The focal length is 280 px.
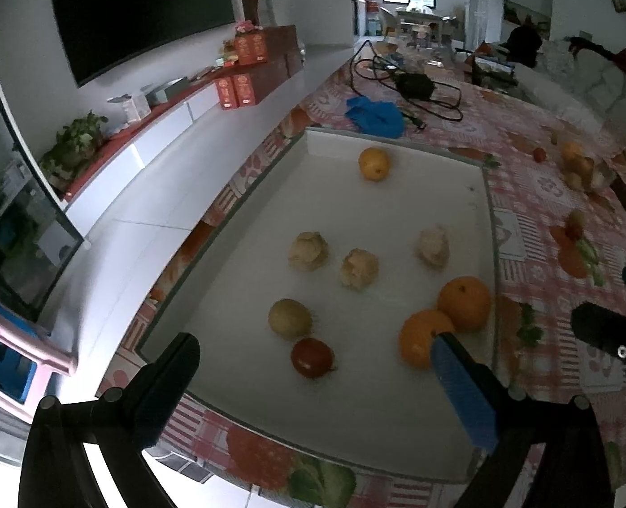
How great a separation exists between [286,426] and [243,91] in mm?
2174

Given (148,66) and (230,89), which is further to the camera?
(230,89)

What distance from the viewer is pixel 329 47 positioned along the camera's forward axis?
3.415 metres

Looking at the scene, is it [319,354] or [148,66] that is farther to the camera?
[148,66]

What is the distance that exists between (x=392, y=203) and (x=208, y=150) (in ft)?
4.890

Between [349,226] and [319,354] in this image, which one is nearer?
[319,354]

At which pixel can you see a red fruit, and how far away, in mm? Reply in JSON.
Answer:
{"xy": [312, 357], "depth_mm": 146}

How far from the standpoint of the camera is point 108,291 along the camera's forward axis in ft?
2.922

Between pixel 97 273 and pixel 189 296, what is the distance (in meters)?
1.154

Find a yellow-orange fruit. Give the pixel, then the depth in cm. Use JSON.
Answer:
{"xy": [374, 164], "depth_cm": 25.3}

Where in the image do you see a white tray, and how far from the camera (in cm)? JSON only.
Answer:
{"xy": [366, 403], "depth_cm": 14.3}

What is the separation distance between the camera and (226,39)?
198.9 cm

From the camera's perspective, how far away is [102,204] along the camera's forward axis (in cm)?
110.0

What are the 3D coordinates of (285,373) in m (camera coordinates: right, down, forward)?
(-0.017, 0.074, 0.159)

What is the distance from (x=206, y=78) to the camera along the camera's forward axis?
171.9 centimetres

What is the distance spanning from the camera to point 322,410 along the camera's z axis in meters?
0.143

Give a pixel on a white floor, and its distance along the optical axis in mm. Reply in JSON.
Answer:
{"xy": [142, 242], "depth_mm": 1035}

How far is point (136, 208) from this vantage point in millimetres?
1179

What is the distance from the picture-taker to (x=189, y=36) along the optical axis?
1549 millimetres

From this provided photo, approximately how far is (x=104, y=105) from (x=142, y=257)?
3.428ft

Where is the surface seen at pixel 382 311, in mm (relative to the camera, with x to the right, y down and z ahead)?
(47, 39, 181)
